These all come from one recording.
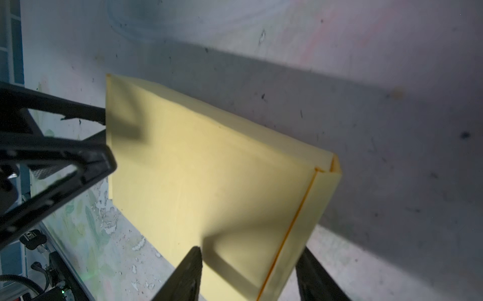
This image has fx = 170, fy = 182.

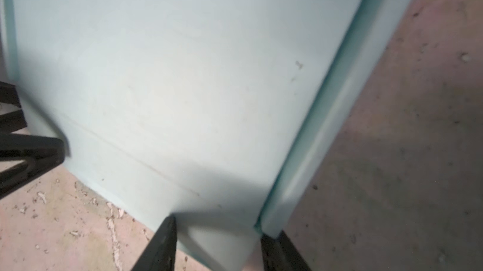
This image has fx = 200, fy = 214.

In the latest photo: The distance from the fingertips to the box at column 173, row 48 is 3.0 inches.
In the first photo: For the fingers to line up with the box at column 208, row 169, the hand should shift 0.7 inches to the left.
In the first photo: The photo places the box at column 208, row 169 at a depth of 3.5 inches.
